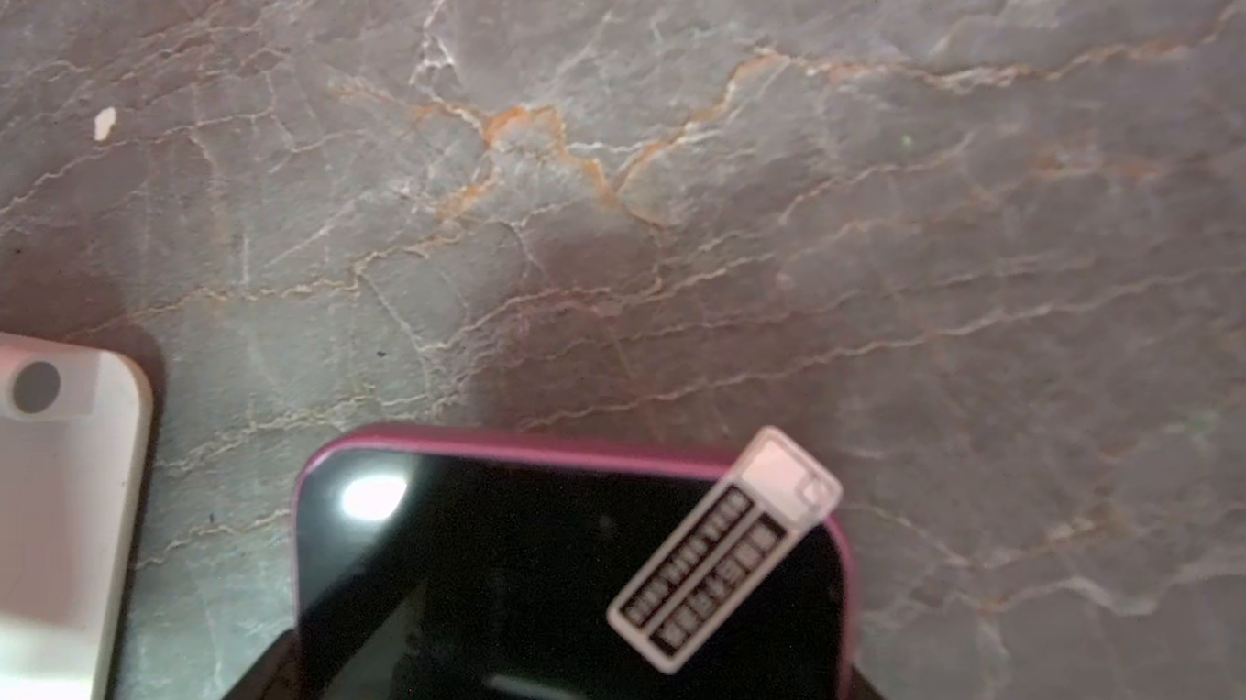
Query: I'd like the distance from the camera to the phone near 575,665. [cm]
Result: 7.5 cm
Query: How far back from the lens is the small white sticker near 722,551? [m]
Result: 0.071 m
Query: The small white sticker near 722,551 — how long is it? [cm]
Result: 3.0 cm
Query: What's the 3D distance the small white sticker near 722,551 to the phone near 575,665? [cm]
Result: 2.2 cm
